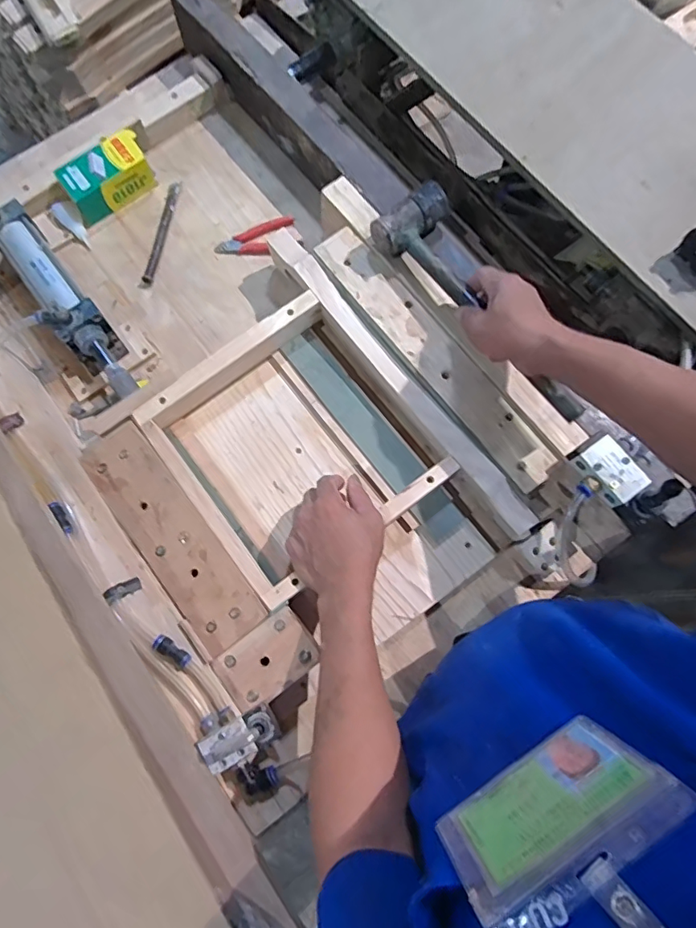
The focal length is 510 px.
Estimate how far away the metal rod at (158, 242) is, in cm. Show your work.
Endpoints: (177, 182), (145, 289)
Real span ≈ 16.4 cm
Span in pixels = √((177 − 145)² + (289 − 182)²) = 112 px
Depth = focal length × real span ÷ span in pixels = 510 × 16.4 ÷ 112 = 74.7 cm
